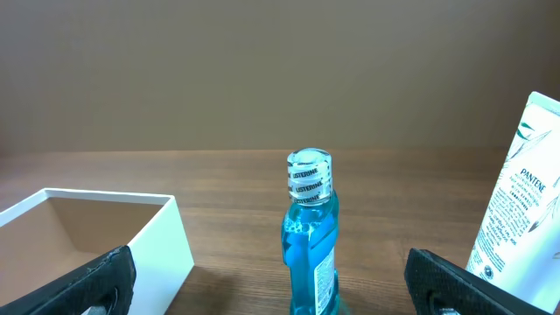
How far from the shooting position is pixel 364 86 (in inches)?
21.32

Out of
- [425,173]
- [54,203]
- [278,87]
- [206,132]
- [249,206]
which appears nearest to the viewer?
[54,203]

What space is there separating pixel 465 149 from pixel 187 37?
0.59 meters

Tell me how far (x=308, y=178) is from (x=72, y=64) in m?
0.69

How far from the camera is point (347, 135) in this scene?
1.944ft

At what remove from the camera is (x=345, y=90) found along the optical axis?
0.55m

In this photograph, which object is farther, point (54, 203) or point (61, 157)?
point (61, 157)

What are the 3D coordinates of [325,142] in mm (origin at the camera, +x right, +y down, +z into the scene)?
(102, -31, 609)

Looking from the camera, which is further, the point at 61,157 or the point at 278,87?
the point at 61,157

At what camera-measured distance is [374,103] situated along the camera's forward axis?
1.815 feet

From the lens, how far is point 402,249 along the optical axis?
1.126 ft

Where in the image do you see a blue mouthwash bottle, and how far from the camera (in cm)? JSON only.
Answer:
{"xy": [311, 236], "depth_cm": 19.3}

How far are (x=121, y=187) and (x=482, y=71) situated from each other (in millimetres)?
699

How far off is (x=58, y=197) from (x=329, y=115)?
1.515 ft

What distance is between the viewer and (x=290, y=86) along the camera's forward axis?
1.858 ft

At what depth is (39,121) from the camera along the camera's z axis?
2.358 ft

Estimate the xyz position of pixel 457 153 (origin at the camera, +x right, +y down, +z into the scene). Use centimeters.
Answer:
(35.2, -0.6, 55.2)

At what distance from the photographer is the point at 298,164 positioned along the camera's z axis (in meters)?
0.19

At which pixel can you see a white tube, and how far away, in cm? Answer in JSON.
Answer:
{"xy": [521, 201], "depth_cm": 15.9}
